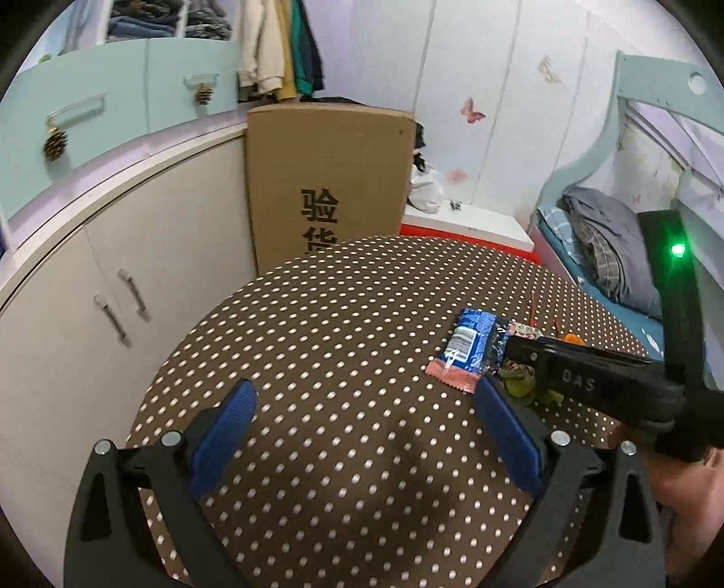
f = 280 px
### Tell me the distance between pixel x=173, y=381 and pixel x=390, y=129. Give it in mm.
644 mm

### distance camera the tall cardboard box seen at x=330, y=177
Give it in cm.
66.5 cm

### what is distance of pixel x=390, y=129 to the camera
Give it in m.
0.561 m

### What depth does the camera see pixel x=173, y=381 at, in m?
0.162 m

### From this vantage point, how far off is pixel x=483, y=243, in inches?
44.5 in

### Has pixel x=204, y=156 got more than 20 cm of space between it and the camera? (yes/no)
Yes

